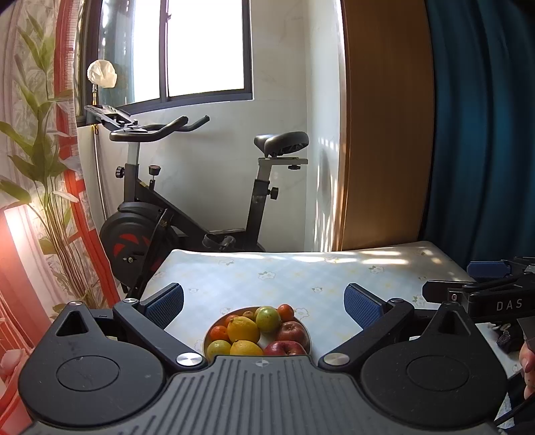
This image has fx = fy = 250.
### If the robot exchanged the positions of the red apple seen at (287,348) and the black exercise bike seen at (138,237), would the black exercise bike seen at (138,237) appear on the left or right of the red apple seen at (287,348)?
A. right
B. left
A

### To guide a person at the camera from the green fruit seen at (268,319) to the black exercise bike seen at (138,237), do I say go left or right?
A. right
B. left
B

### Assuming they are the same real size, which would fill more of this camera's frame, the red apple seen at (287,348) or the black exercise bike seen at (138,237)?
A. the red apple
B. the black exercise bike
A

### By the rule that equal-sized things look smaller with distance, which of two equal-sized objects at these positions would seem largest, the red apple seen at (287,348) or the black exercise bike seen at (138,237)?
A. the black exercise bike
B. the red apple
B

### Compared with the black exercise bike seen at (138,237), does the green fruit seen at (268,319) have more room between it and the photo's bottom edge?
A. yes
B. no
B

